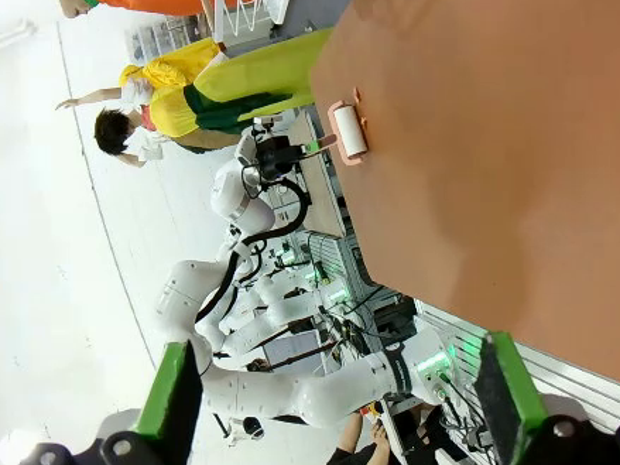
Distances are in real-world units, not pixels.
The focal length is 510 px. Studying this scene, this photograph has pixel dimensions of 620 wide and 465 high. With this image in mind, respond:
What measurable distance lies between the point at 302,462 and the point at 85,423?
205.3 cm

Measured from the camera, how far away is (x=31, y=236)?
4.333 metres

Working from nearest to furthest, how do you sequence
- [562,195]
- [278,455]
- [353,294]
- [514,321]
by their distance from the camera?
[562,195], [514,321], [353,294], [278,455]

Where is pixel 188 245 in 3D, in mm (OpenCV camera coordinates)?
(-1137, 120, 4692)

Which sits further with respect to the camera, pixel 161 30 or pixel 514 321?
pixel 161 30

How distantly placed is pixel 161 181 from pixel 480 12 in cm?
447.8

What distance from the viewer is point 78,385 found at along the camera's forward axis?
426.9 cm

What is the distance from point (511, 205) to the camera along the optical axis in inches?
23.03

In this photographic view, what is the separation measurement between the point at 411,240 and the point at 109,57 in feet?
15.466

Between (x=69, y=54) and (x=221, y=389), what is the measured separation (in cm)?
465.9

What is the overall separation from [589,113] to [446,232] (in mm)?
418

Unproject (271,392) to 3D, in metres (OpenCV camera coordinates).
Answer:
(-0.095, 0.384, 1.191)

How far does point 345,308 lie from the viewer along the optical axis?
2.432m

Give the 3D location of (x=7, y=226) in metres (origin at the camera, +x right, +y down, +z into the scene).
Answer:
(-2.878, -0.042, 4.281)

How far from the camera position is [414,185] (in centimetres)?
88.4

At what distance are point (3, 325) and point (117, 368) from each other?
118.6 centimetres

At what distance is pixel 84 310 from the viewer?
437.7 centimetres

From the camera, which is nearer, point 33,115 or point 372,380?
point 372,380

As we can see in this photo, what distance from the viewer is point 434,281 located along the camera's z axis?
3.053ft

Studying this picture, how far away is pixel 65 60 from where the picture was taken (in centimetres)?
459.9

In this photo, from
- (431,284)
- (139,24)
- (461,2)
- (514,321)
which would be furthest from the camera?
(139,24)

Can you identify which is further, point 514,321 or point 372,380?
point 372,380

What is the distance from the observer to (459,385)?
1.137 meters
